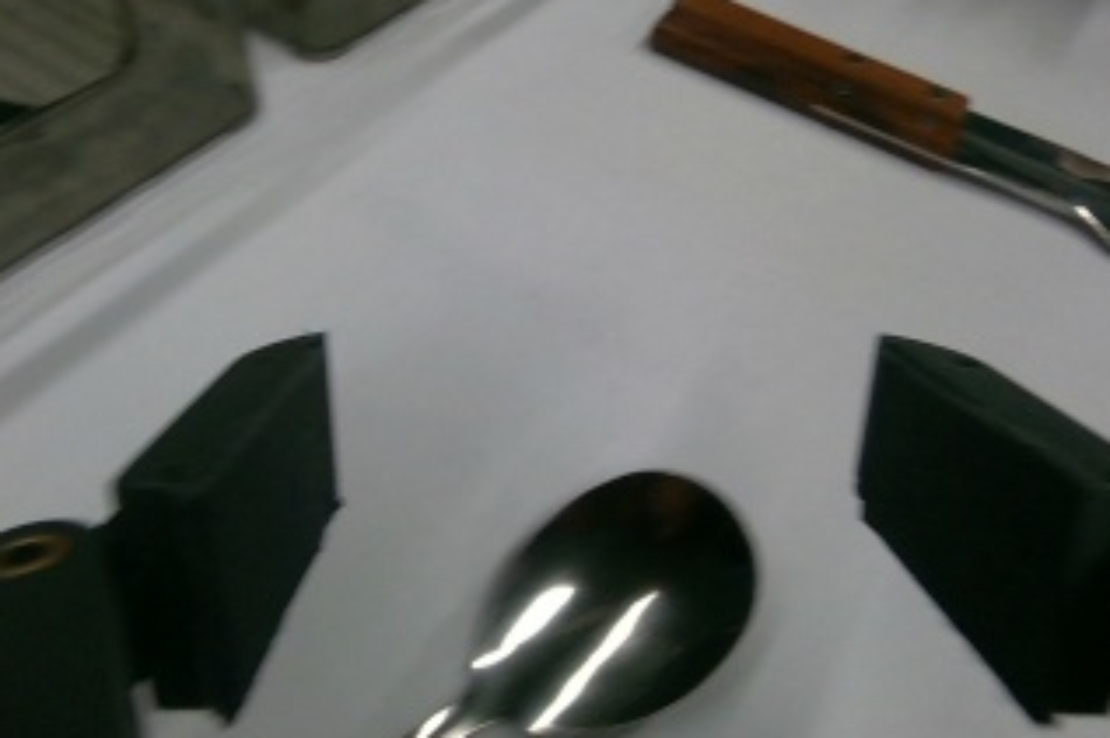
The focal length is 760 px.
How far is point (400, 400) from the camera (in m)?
0.162
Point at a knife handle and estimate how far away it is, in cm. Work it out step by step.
Location: (726, 40)
Edge pixels: (667, 15), (959, 134)
Span in pixels = √((959 − 667)² + (134 − 15)²) = 315 px
True span ≈ 9.5 cm
Distance = focal length × true span / span in pixels = 760 × 9.5 / 315 = 22.9 cm
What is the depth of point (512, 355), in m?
0.172
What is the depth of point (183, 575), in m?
0.063
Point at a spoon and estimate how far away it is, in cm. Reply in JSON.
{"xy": [621, 596], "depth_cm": 12.8}
